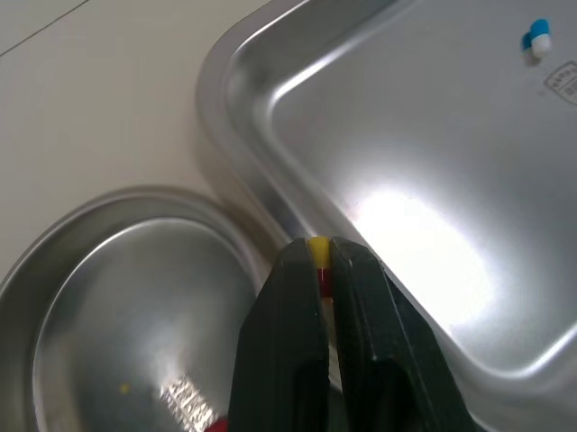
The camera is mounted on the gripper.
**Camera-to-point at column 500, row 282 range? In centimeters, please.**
~14.2 cm.

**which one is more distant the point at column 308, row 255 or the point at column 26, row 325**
The point at column 26, row 325.

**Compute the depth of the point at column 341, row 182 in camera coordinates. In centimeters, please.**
~16.2 cm.

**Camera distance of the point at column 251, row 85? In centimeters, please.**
~17.4 cm.

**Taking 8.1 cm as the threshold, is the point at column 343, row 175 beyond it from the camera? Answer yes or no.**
Yes.

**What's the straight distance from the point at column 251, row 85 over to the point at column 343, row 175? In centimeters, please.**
~6.5 cm.

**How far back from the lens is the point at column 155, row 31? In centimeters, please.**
~19.8 cm.

